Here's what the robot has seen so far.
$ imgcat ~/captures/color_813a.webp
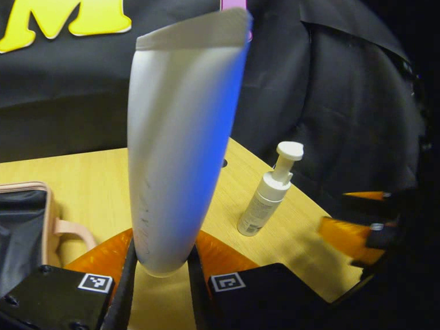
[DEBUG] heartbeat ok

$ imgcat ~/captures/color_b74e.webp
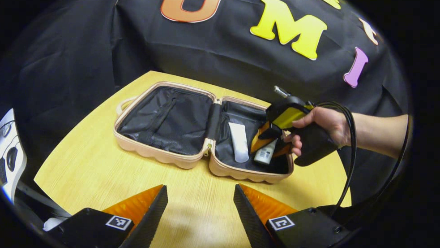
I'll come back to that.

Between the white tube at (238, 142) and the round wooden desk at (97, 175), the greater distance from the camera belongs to the white tube.
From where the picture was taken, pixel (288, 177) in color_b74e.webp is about 366 mm away.
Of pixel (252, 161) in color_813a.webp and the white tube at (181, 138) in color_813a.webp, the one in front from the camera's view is the white tube at (181, 138) in color_813a.webp.
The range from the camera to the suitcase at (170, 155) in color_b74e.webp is 267 mm.
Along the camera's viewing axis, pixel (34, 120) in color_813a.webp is 236 mm out.
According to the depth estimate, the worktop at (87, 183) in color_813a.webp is 297 mm from the camera.
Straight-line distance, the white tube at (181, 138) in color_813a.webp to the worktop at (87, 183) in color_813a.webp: 357 mm.
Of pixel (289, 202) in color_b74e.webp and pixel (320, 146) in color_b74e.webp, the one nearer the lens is pixel (320, 146) in color_b74e.webp.
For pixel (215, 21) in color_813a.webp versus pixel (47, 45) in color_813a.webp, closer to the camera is pixel (215, 21) in color_813a.webp.
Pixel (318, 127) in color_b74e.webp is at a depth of 213 mm.
